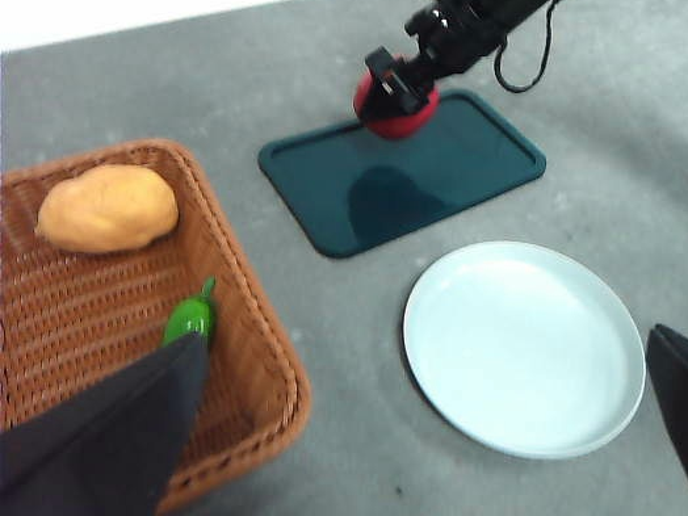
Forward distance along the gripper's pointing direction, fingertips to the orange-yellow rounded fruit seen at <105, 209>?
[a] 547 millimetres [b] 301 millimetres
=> [b]
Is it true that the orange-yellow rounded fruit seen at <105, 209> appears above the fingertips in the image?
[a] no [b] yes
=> [b]
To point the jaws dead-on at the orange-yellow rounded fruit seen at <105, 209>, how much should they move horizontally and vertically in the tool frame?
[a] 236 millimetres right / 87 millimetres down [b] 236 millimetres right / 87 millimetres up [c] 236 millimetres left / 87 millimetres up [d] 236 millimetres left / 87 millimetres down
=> [d]
